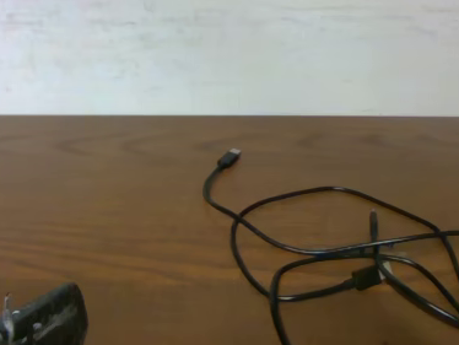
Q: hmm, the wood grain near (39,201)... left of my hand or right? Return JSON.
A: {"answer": "left"}
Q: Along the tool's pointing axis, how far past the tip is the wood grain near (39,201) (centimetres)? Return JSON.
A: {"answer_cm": 30.6}
